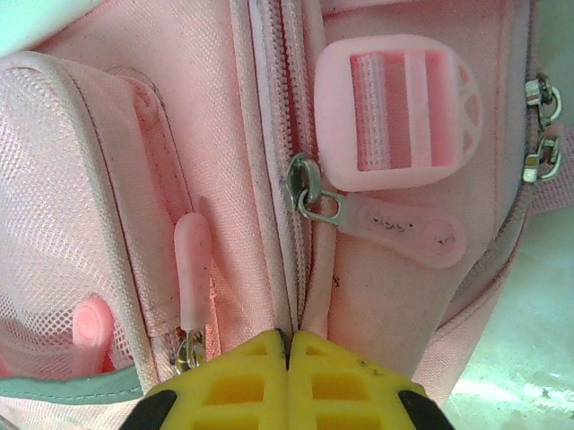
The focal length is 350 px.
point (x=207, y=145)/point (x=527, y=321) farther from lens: point (x=527, y=321)
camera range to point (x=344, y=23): 93mm
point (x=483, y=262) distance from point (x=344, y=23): 82mm
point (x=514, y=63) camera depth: 99mm
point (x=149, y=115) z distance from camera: 102mm
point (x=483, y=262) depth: 109mm
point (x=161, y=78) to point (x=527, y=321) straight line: 151mm
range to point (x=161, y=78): 101mm
